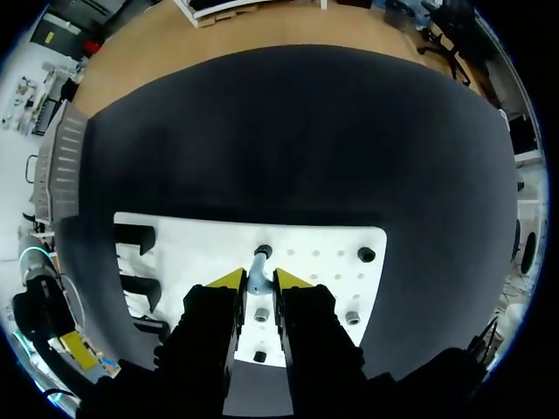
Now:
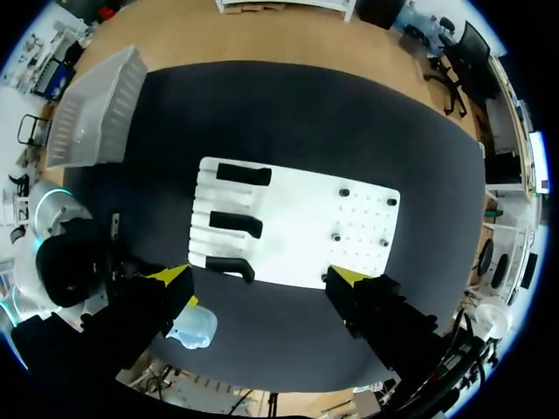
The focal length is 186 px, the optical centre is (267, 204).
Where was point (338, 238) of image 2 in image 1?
[264, 320]
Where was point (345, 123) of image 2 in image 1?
[266, 126]
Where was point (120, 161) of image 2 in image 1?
[76, 215]
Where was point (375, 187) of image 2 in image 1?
[332, 232]
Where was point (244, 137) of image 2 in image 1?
[143, 183]
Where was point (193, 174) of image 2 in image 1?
[113, 230]
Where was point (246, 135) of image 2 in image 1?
[144, 180]
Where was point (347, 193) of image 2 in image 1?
[267, 252]
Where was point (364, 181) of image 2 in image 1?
[312, 224]
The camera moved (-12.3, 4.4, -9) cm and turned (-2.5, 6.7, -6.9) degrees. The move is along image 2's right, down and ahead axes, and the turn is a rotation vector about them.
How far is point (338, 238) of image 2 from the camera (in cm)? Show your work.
Same point in image 1: (264, 320)
Lens distortion: too large to triangulate
Depth by eye ≈ 22.9 cm
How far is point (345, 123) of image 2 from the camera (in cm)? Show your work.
Same point in image 1: (266, 126)
Lens distortion: too large to triangulate
Depth by eye ≈ 23.5 cm
